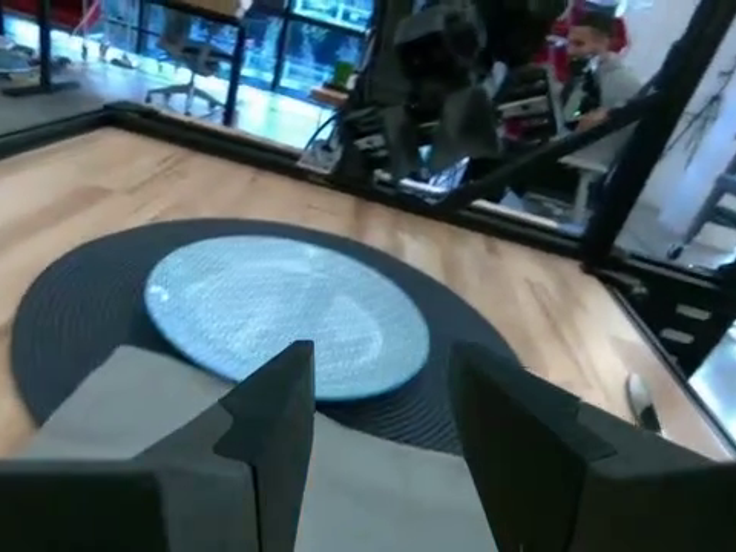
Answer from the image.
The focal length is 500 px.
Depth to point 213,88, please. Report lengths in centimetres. 337.7
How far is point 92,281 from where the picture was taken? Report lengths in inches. 14.2
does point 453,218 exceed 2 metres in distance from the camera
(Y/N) N
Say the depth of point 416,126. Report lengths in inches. 16.3
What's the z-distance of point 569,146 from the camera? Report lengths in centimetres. 65.6
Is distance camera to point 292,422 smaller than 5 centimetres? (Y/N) N
